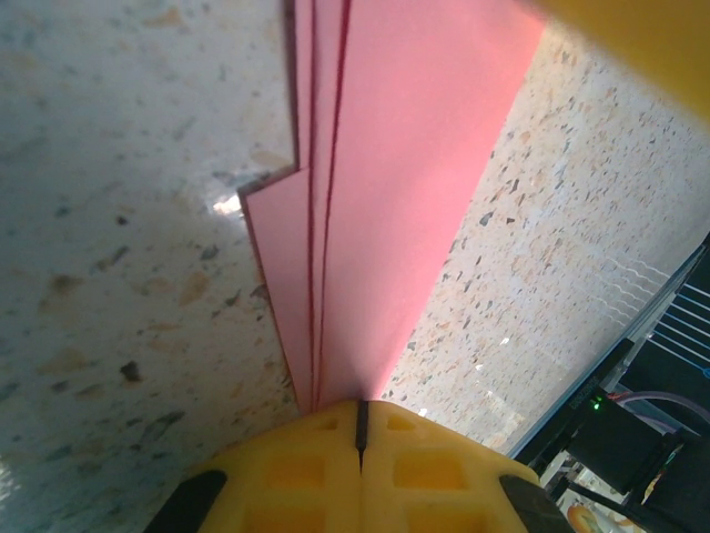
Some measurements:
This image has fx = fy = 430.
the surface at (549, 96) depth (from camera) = 8.3 cm.
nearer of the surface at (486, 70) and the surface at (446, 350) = The surface at (486, 70).
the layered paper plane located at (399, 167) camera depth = 6.4 cm.
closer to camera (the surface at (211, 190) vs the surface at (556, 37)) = The surface at (211, 190).
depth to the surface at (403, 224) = 7.2 cm.
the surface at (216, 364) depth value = 6.0 cm.
